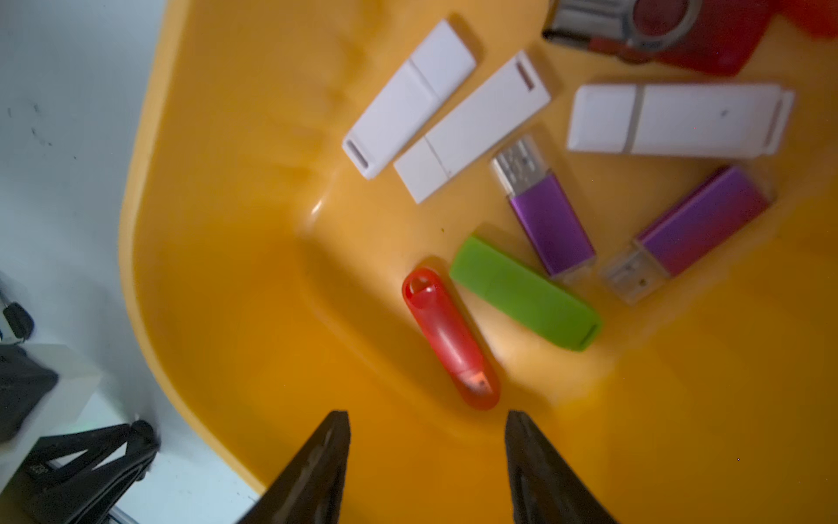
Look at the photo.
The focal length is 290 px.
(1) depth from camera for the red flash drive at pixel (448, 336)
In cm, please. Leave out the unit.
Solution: 12
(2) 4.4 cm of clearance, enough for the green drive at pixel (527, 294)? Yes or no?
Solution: Yes.
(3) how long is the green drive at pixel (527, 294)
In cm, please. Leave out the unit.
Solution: 6
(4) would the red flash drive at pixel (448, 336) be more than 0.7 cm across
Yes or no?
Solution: Yes.
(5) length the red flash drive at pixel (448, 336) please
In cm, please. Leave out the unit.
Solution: 7
